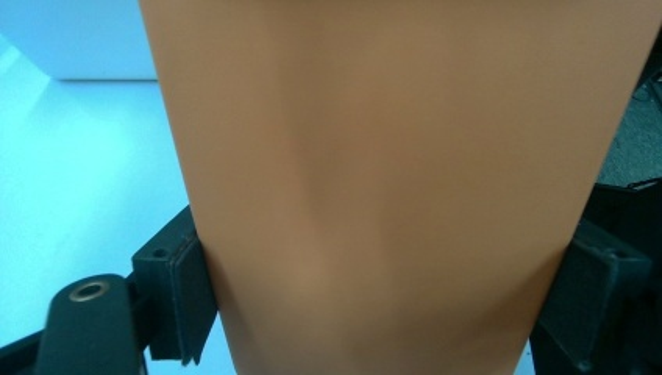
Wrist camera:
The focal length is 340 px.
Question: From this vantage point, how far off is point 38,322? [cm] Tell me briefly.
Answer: Point 38,322 has a depth from the camera of 19.3 centimeters.

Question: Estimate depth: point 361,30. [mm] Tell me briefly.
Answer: From the viewpoint of this photo, point 361,30 is 44 millimeters away.

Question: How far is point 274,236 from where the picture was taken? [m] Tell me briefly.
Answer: Point 274,236 appears at a camera distance of 0.063 meters.

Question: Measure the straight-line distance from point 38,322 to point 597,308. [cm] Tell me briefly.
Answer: The 3D distance between point 38,322 and point 597,308 comes to 25.9 centimeters.

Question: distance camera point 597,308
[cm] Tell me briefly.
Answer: Seen from the camera, point 597,308 lies at a depth of 5.9 centimeters.

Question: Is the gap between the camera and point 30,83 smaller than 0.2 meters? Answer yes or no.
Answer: No.

